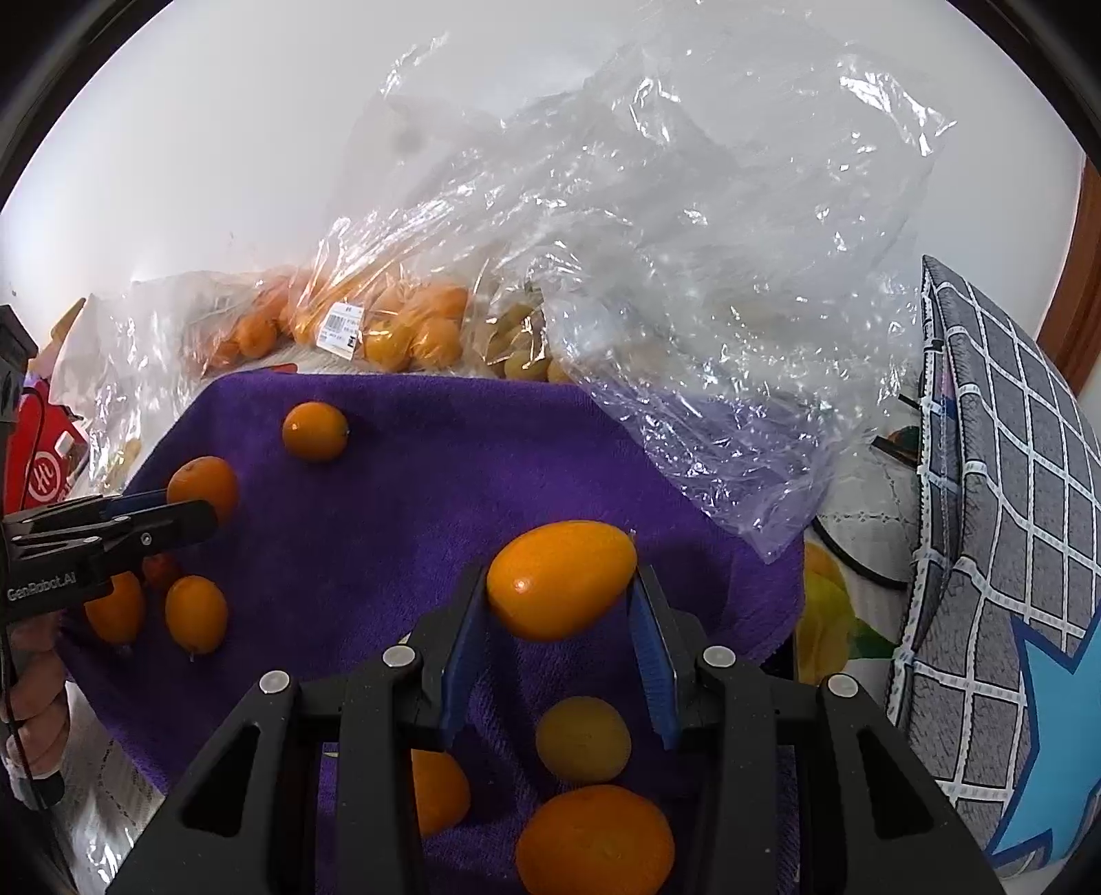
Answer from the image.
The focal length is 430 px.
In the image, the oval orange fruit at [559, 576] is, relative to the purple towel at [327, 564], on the right.
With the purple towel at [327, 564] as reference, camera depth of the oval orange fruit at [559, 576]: closer.
